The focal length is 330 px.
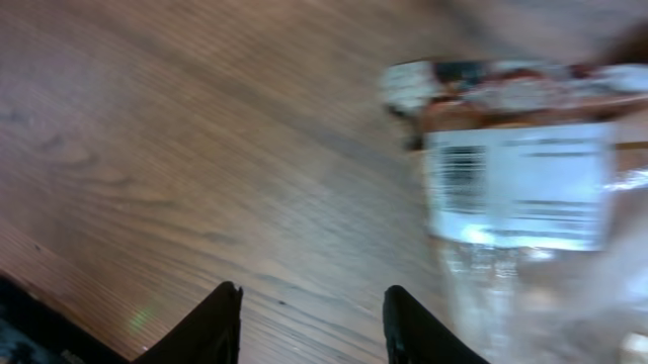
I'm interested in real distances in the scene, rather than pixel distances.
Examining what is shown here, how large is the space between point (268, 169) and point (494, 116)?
0.357 feet

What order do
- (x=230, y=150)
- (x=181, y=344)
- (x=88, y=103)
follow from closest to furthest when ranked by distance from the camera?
1. (x=181, y=344)
2. (x=230, y=150)
3. (x=88, y=103)

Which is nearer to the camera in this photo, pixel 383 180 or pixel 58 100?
pixel 383 180

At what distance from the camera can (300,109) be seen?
157 mm

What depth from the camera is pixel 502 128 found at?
127 millimetres

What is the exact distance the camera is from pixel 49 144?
0.754 ft

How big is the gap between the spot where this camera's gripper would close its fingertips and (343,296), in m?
0.103

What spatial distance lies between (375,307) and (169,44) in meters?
0.180

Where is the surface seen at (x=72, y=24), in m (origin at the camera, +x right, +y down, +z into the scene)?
(-0.140, -0.088, 0.184)

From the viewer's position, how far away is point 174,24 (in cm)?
16.3

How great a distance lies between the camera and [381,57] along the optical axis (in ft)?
0.447

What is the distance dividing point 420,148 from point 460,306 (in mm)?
87

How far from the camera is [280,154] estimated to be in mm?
170

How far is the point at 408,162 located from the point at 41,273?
350 millimetres

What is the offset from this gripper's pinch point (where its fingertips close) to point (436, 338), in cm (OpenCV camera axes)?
(2.3, -0.4, -3.1)

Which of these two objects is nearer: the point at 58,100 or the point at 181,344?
the point at 181,344

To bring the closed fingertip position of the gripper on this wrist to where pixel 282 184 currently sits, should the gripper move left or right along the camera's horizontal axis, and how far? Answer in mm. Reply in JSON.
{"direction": "left", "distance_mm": 20}

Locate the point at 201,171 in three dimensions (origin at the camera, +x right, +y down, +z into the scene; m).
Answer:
(-0.070, -0.005, 0.192)

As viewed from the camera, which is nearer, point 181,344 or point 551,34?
point 181,344

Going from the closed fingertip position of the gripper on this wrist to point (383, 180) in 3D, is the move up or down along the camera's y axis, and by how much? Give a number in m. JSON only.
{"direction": "up", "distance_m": 0.035}

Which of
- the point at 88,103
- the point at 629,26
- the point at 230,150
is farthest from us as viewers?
the point at 88,103

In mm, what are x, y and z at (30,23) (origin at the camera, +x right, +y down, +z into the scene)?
(-172, -93, 194)

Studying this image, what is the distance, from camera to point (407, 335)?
0.073 metres

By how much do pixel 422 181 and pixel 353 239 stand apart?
0.159 feet

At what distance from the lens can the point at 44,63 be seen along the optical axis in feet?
0.664

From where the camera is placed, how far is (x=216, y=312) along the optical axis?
74 mm

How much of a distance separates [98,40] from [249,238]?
14.0cm
